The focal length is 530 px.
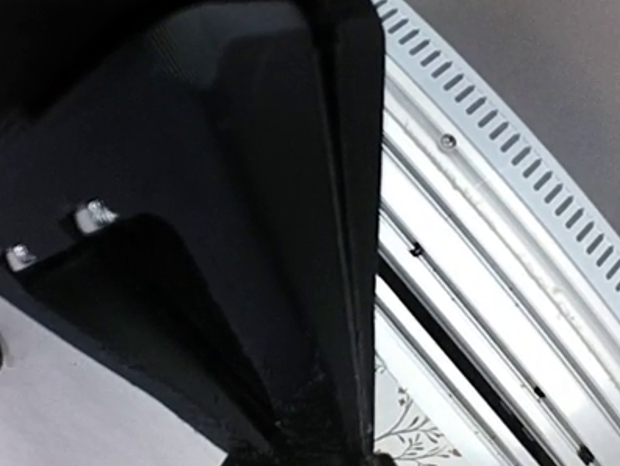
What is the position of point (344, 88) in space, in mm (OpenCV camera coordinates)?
(4, -18, 64)

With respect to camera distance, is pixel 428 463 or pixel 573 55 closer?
pixel 428 463

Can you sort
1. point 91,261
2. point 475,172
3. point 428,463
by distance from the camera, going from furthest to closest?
point 475,172 → point 428,463 → point 91,261

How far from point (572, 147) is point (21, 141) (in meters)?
0.35

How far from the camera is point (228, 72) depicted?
4.2 cm

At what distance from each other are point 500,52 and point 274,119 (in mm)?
343

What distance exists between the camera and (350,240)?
6.9cm

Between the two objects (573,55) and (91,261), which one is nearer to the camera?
(91,261)

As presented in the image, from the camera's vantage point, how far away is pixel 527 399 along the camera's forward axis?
0.990 feet

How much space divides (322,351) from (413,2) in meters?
0.34

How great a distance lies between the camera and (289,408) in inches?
2.77

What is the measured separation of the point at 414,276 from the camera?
12.48 inches

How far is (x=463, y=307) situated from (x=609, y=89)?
0.20 meters

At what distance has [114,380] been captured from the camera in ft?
1.00

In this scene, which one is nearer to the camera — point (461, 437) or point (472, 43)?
point (461, 437)

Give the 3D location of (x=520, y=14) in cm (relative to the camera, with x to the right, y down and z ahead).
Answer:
(15.5, -15.8, 34.7)

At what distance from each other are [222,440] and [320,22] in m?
0.07

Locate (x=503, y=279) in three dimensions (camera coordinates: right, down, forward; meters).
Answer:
(0.120, 0.029, 0.315)

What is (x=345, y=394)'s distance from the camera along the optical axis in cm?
7.0

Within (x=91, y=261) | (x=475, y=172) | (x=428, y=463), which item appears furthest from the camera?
(x=475, y=172)

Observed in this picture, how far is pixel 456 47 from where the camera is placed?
0.34m

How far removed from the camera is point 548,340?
307 millimetres

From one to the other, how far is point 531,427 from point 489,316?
0.08 metres
